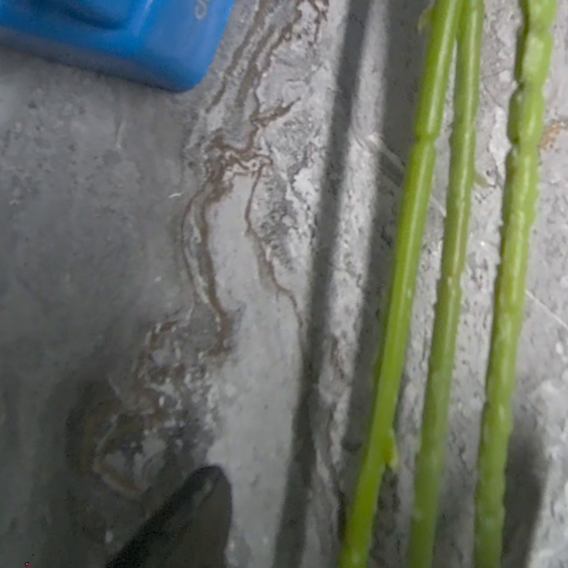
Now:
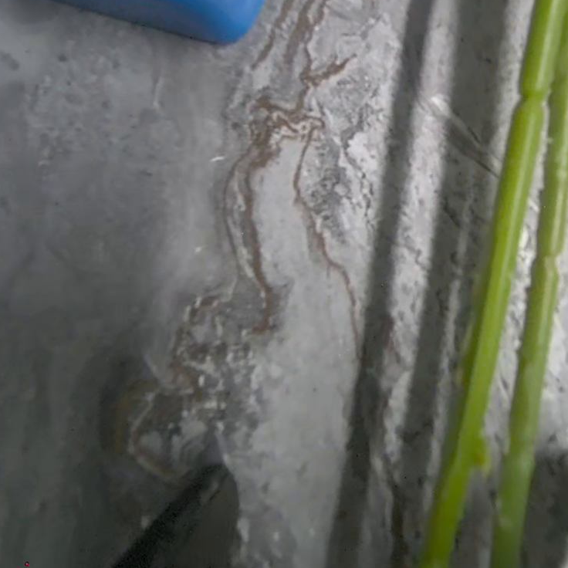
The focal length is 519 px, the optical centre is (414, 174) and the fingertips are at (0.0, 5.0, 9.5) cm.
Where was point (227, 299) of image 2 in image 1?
[184, 324]
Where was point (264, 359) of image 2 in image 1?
[219, 379]
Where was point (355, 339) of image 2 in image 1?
[302, 358]
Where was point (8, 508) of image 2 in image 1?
out of view
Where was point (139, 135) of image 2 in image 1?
[103, 174]
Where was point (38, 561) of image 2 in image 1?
out of view
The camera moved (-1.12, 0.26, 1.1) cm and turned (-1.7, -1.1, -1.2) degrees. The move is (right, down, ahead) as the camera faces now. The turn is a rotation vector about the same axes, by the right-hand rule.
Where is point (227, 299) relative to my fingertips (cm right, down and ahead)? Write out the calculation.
Same point in image 1: (184, 324)
Lens distortion: small
Corrected for the turn = (184, 324) rotated by (1.7, 1.1, 1.2) degrees = (195, 302)
Parallax in x = 195 - 227 = -32 px
Pixels from centre = 195 - 414 = -219 px
Depth = (focal length · move right - pixels from centre · move ahead) / parallax = (519 · (-1.12) - (-219) · 1.1) / (-32) = (-581.28 - (-240.9)) / (-32) = -340.38 / (-32) = 10.6 cm
Right of the camera ≈ -3.8 cm
Down from the camera ≈ 2.4 cm
From the fingertips = (right, down, depth) - fingertips = (-3.8, 2.4, 10.6) - (0.0, 5.0, 9.5) = (-3.8, -2.6, 1.1) cm
Between the fingers? no
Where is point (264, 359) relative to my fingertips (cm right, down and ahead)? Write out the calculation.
Same point in image 1: (219, 379)
Lens distortion: small
Corrected for the turn = (219, 379) rotated by (1.7, 1.1, 1.2) degrees = (228, 356)
Parallax in x = 228 - 264 = -36 px
Pixels from centre = 228 - 414 = -186 px
Depth = (focal length · move right - pixels from centre · move ahead) / parallax = (519 · (-1.12) - (-186) · 1.1) / (-36) = (-581.28 - (-204.6)) / (-36) = -376.68 / (-36) = 10.5 cm
Right of the camera ≈ -3.0 cm
Down from the camera ≈ 3.5 cm
From the fingertips = (right, down, depth) - fingertips = (-3.0, 3.5, 10.5) - (0.0, 5.0, 9.5) = (-3.0, -1.5, 1.0) cm
Between the fingers? maybe
